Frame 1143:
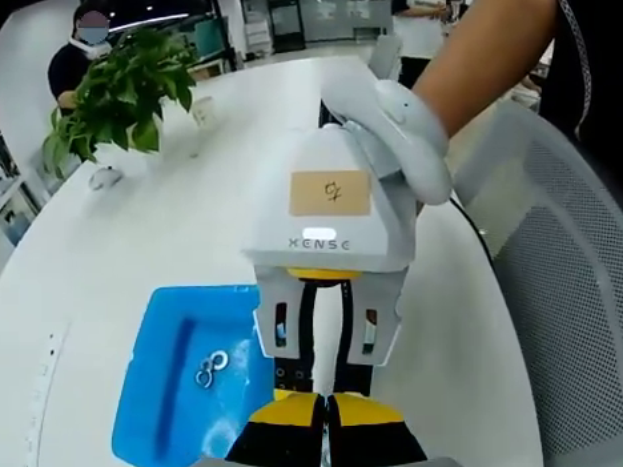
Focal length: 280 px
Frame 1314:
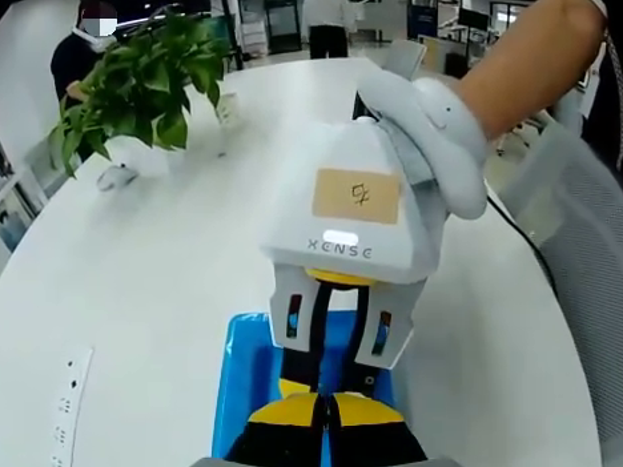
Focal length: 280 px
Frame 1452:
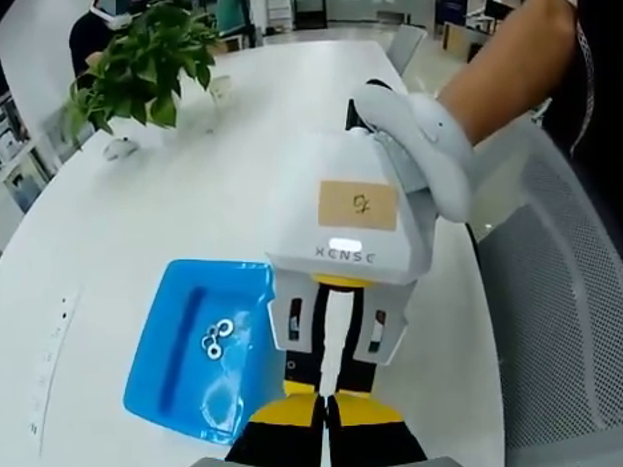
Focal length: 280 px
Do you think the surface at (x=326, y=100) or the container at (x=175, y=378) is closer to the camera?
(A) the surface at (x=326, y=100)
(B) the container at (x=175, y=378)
B
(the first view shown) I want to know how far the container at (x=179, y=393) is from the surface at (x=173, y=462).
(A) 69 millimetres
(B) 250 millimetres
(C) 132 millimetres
A
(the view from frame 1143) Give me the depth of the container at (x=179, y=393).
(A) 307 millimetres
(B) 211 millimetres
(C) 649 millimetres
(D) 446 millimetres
B
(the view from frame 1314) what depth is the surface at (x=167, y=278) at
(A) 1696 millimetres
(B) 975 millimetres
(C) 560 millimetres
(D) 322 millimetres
D
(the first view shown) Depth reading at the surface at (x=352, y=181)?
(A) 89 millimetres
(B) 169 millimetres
A
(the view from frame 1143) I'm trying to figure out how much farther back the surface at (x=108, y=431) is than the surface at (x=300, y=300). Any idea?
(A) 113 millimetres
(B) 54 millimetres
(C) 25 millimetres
C
